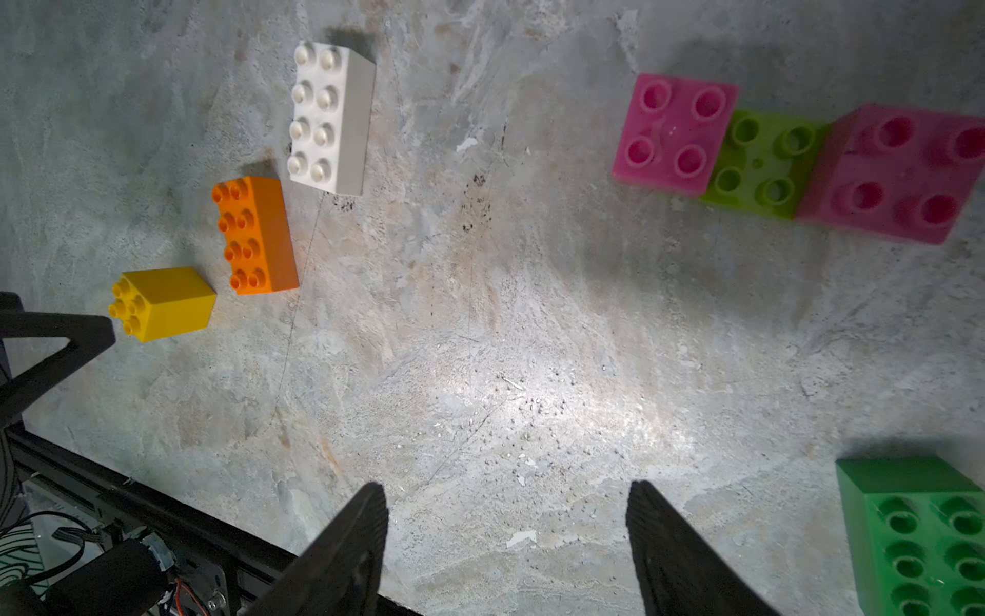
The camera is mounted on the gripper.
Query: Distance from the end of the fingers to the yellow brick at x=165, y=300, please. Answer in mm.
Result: around 263 millimetres
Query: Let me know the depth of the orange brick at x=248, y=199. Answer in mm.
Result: around 201 millimetres
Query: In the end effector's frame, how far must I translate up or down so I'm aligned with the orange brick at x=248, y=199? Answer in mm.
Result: 48 millimetres up
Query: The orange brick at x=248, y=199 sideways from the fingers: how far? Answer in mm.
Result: 149 millimetres left
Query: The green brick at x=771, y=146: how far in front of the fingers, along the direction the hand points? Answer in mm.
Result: around 70 millimetres
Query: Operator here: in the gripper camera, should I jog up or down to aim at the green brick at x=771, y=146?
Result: up
